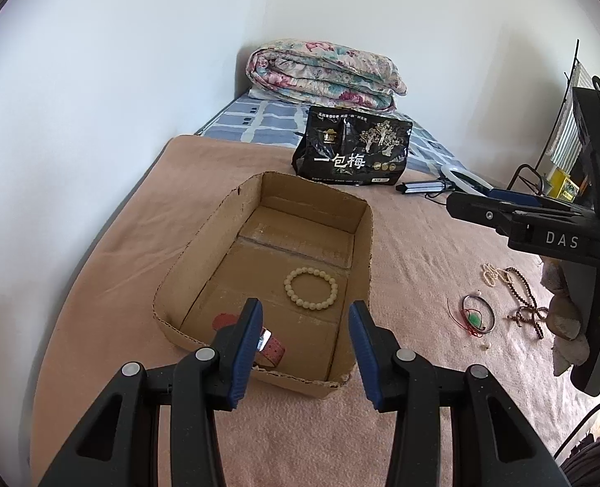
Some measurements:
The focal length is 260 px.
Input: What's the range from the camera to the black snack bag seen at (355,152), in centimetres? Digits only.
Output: 47
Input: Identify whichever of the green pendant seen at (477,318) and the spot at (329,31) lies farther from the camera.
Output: spot at (329,31)
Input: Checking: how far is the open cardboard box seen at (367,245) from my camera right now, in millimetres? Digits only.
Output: 293
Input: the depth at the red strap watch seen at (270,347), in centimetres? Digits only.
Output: 19
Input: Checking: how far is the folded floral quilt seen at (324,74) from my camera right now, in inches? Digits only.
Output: 38
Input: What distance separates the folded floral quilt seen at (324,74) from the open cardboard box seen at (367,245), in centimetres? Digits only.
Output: 101
